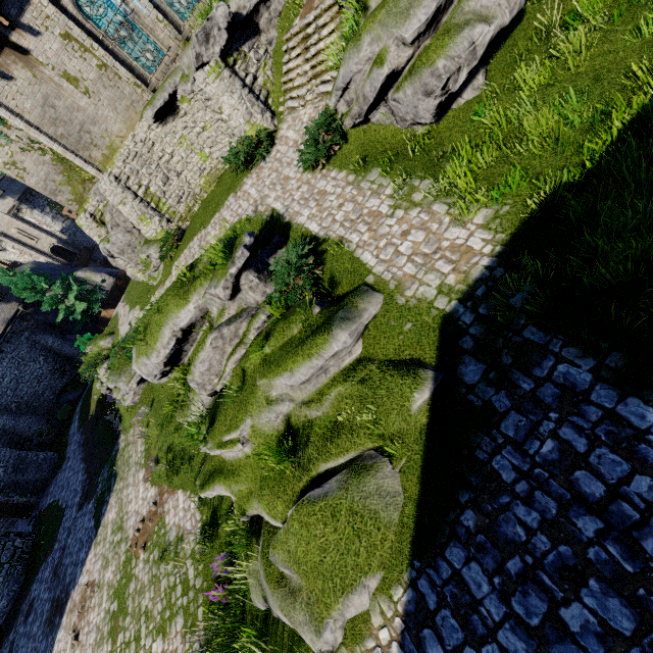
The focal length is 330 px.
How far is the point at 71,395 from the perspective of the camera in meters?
33.9

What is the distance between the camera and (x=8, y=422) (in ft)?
102

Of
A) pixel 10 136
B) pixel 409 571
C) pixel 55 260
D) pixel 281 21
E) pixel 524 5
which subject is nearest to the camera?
pixel 409 571

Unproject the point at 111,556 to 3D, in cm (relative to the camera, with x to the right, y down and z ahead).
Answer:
(-942, 1009, 1432)

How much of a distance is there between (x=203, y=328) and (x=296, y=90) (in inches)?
407

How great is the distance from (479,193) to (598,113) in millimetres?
2141

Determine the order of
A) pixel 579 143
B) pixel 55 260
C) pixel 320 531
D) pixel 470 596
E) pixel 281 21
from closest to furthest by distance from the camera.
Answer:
pixel 470 596
pixel 320 531
pixel 579 143
pixel 281 21
pixel 55 260

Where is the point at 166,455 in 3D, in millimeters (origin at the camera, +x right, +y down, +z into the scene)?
(-7042, 5692, 14398)

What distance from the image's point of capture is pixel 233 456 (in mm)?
8000

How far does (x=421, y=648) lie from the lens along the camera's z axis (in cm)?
414

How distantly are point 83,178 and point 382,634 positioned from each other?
990 inches

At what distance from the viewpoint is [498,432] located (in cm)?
462

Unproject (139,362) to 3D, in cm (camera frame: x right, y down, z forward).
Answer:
(-780, 151, 1359)

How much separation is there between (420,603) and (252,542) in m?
4.04

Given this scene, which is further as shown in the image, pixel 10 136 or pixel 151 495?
pixel 10 136

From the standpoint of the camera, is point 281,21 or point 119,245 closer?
point 281,21

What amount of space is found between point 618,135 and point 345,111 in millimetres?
7157

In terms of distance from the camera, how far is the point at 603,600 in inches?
131

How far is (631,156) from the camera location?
4.87 meters

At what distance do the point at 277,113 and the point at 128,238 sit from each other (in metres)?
11.6

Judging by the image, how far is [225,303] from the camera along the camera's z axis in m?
10.0

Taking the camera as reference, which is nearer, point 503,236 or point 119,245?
point 503,236

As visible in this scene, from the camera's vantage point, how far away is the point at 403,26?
7148 millimetres
